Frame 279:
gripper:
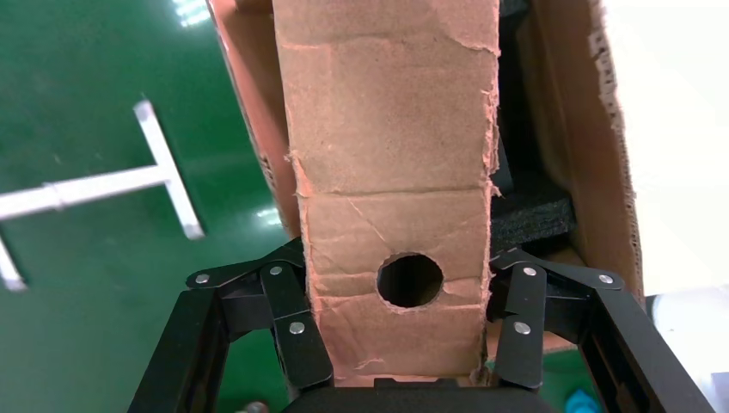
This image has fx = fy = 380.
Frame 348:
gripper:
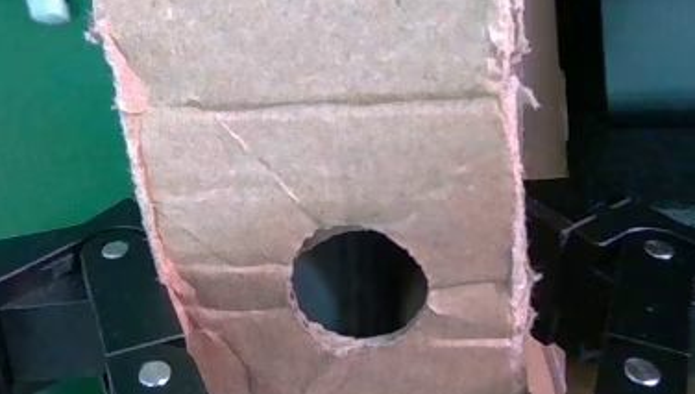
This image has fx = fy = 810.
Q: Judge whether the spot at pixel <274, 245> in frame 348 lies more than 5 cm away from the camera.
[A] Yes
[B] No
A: [A]
